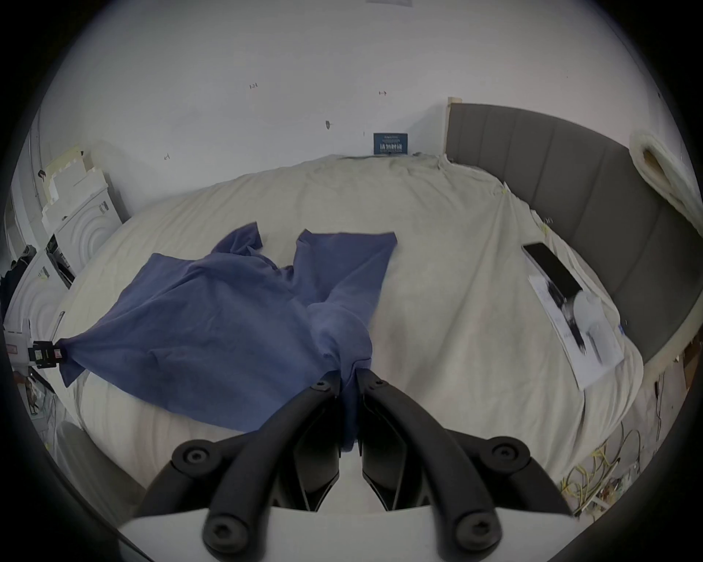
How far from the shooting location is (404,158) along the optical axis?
801 millimetres

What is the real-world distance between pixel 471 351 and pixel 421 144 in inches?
42.82

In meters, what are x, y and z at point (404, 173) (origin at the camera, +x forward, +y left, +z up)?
(0.620, -0.175, 0.362)

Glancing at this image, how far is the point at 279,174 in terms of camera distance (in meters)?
0.75

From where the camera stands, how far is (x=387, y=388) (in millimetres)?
83

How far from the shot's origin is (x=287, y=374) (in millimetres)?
199

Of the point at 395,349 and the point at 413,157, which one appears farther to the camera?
the point at 413,157

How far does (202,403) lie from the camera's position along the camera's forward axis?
175 millimetres

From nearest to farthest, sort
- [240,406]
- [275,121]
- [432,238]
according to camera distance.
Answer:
1. [240,406]
2. [432,238]
3. [275,121]

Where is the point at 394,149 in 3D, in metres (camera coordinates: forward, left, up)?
(0.926, -0.221, 0.686)

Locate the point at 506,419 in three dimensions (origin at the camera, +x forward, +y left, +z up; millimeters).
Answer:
(147, -164, -146)

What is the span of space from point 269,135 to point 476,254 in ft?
3.47

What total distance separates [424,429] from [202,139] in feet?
4.44

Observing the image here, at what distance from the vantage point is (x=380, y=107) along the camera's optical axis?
2.526ft

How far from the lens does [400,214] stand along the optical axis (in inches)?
16.37

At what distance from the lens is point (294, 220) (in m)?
0.43

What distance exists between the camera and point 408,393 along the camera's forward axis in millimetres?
188

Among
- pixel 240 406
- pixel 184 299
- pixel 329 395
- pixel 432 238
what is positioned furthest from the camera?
pixel 432 238

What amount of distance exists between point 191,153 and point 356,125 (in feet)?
3.03

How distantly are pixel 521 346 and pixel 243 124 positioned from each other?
1.28 meters

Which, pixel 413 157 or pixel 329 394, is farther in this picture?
pixel 413 157

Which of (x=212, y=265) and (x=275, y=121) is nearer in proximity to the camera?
(x=212, y=265)

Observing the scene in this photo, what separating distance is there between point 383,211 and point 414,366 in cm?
33.2
